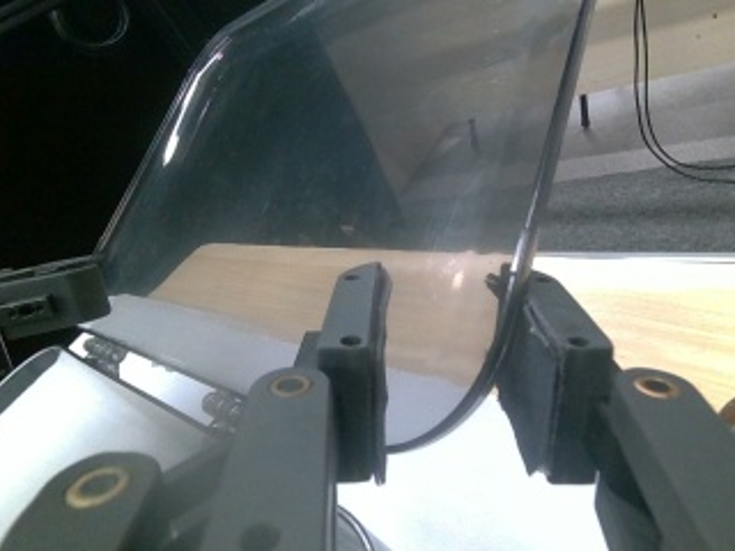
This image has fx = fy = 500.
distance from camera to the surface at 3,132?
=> Approx. 1130 mm
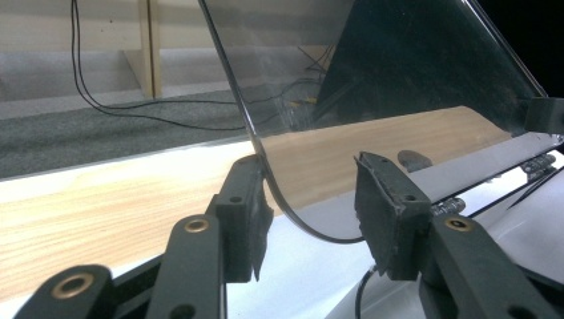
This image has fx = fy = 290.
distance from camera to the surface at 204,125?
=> Approx. 1285 mm
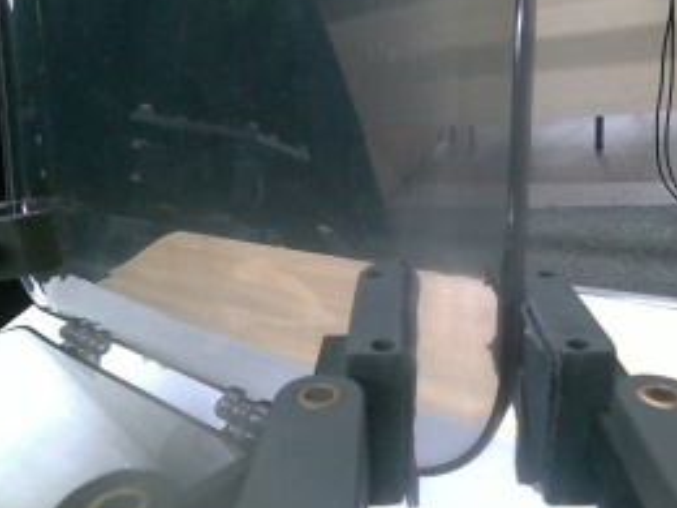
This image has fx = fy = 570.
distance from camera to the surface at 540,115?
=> Approx. 1347 mm
